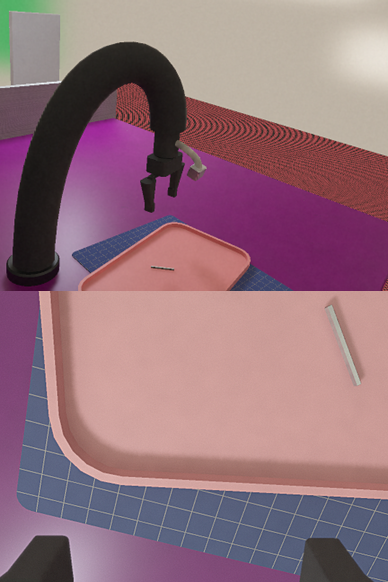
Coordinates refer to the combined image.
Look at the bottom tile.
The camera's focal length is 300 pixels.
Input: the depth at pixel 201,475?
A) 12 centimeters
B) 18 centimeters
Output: B
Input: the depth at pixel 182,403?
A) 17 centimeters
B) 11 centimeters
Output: A
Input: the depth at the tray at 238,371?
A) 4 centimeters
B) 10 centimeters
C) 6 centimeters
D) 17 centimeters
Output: D
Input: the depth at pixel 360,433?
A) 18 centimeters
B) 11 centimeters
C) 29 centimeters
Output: A
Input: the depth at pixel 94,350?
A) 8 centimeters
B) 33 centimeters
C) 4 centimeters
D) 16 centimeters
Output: D
